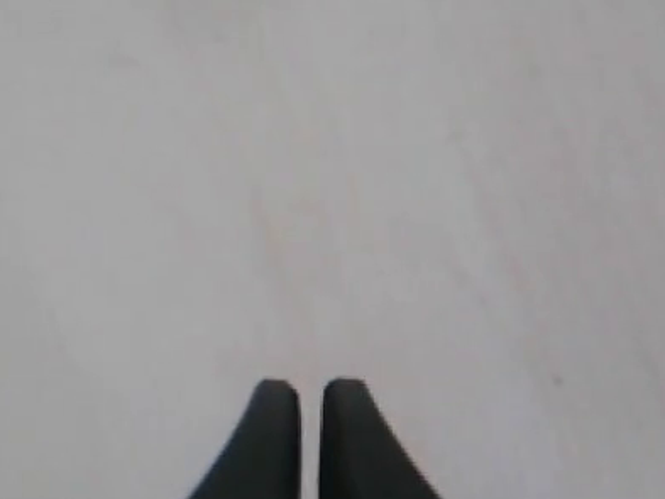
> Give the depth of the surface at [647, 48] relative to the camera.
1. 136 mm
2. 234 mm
1
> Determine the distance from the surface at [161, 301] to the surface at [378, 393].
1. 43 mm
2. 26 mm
1
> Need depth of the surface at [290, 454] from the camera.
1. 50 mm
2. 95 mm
2
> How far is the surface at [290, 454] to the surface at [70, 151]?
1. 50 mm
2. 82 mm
2
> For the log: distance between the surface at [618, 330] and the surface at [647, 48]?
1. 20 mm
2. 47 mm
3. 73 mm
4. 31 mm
2
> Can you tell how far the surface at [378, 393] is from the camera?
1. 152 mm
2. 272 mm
1
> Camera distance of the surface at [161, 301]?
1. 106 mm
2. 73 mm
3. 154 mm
3
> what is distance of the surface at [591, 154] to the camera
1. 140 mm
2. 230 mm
1
